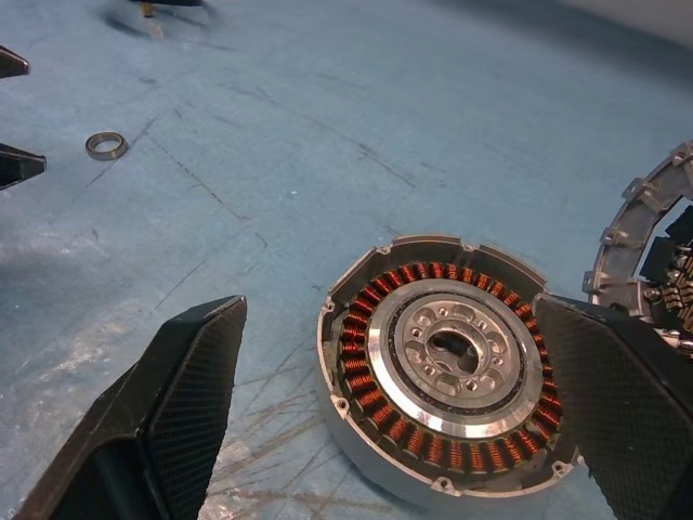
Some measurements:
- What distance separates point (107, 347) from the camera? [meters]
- 0.162 meters
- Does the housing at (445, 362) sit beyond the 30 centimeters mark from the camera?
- nope
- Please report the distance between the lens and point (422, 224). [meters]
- 0.222 meters
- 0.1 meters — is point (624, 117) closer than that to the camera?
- nope
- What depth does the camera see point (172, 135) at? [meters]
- 0.248 meters
